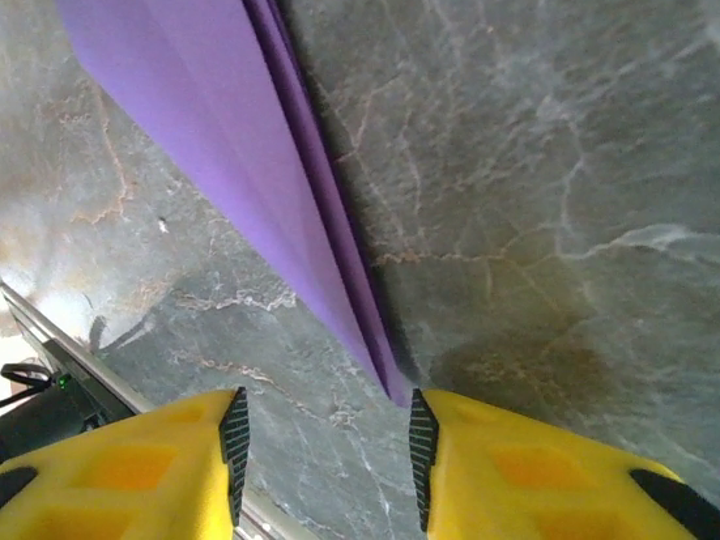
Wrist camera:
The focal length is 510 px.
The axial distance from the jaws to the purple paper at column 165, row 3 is 4 cm.
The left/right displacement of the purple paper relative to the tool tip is 3 cm left.
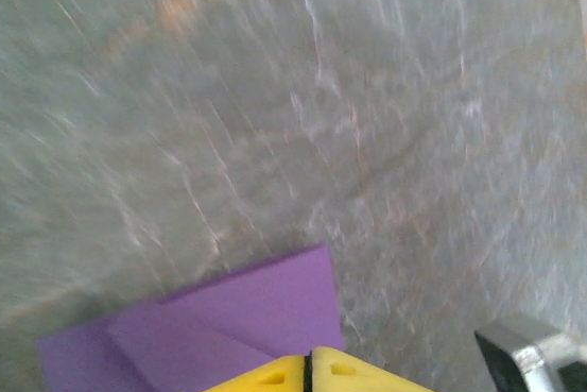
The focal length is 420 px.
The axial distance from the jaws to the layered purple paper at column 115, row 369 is 1 cm.
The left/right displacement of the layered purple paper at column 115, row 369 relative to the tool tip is 5 cm left.
